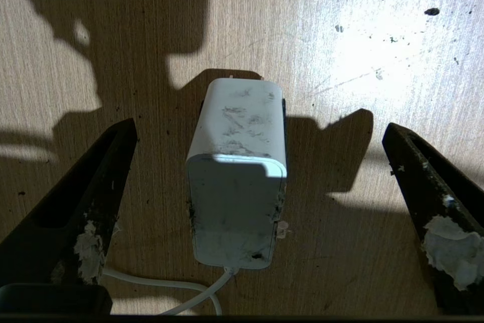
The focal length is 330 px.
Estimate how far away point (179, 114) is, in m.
0.148
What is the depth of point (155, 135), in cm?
15.3
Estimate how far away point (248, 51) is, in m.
0.136
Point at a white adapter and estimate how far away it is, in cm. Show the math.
Position in the image: (235, 162)
Endpoints: (188, 173), (286, 173)
Size in pixels = 286 - 188 = 98 px
Actual size ≈ 2.8 cm
Distance = focal length · actual size / size in pixels = 330 · 2.8 / 98 = 9.4 cm
